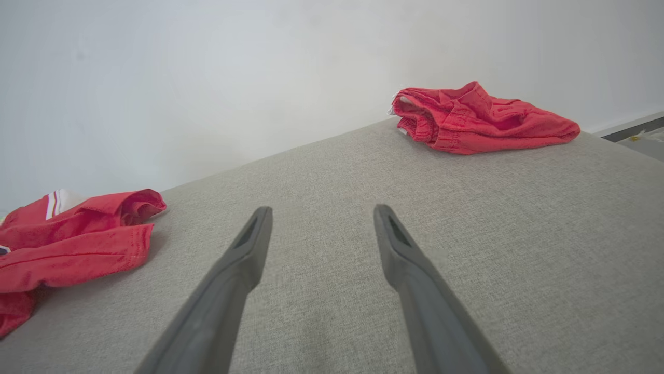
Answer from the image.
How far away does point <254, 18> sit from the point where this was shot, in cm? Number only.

47.2

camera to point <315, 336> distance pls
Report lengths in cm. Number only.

16.0

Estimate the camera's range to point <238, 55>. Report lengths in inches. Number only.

19.6

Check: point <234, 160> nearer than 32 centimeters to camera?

No

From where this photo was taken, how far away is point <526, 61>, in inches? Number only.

22.5

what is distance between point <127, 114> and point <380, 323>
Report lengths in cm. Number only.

63.8

